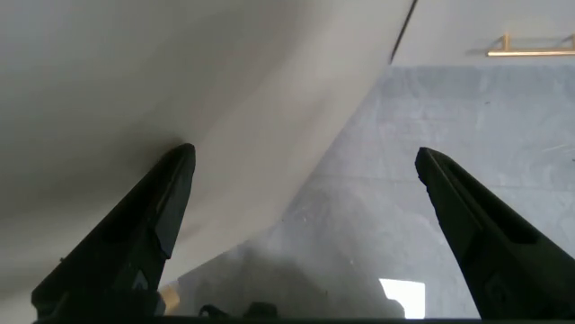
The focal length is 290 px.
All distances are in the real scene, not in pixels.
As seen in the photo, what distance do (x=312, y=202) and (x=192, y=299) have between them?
1.269 ft

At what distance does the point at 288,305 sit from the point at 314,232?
7.20 inches

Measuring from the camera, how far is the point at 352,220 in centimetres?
64.6

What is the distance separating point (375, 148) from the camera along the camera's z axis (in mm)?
633

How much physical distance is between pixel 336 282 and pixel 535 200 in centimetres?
43.7

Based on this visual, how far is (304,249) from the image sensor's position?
669 mm

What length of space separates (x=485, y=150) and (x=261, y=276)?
55.9 cm

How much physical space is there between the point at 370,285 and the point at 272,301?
0.23 meters

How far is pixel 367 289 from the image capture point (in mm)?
646

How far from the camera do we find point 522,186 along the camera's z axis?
0.59 m

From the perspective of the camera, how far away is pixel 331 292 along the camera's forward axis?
660mm

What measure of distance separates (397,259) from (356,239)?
96 mm

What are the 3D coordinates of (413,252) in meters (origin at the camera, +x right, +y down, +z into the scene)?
(0.274, 0.195, 0.628)

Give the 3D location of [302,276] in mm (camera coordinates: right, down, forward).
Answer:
(37, 264, 672)

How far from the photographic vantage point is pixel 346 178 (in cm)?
64.8

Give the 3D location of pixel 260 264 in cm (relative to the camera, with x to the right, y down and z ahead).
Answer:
(-6.1, 24.1, 68.9)

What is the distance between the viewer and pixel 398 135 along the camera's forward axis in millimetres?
620

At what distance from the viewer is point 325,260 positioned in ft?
2.17
